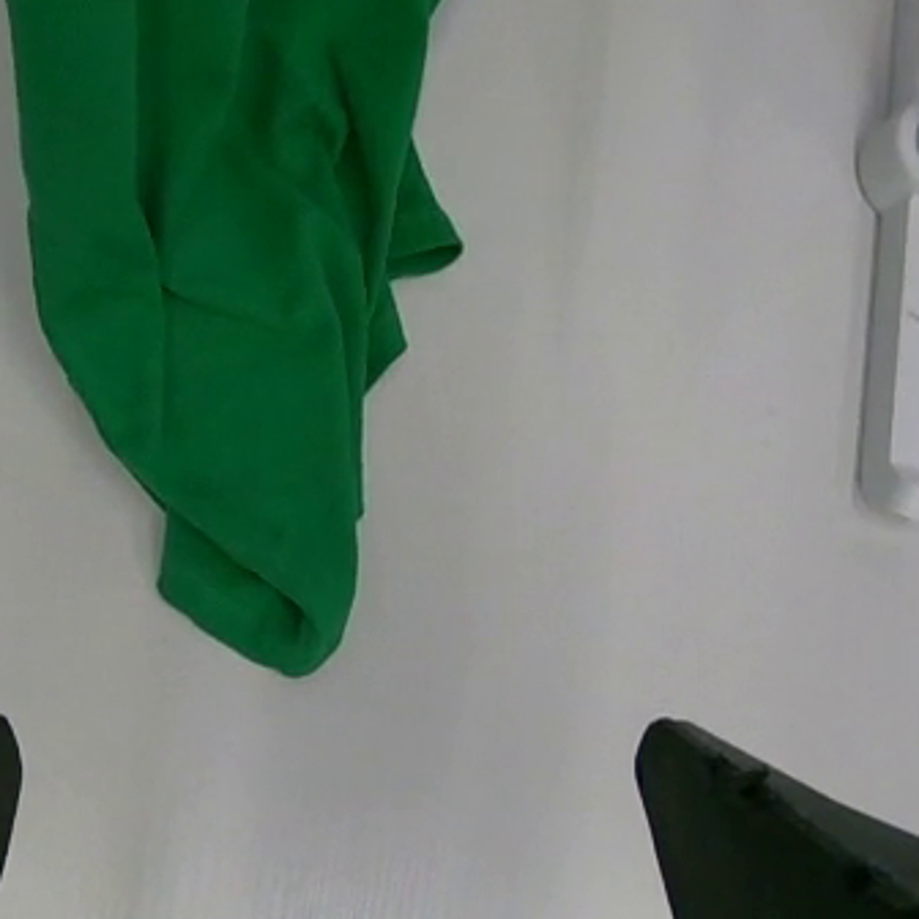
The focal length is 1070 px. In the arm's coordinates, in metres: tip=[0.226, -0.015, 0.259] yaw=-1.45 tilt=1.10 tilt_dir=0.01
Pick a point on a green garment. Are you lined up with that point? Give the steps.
Green garment: at (233, 203)
Spot straight below the gripper: (192, 801)
Offset right in the image: about 0.001 m
Offset up in the image: about 0.219 m
Image right, in the arm's axes = (cos(yaw), sin(yaw)) = (cos(-1.45), sin(-1.45)) = (0.121, -0.993)
Image up, in the arm's axes = (-sin(yaw), cos(yaw)) = (0.993, 0.121)
Move = offset right * image right + offset up * image up = 0.001 * (0.121, -0.993) + 0.219 * (0.993, 0.121) = (0.218, 0.026) m
New position = tip + move = (0.226, -0.015) + (0.218, 0.026) = (0.444, 0.011) m
Distance to move = sqrt(0.218^2 + 0.026^2) = 0.220 m
Lined up (within 0.02 m)? 0.220 >= 0.02, so no
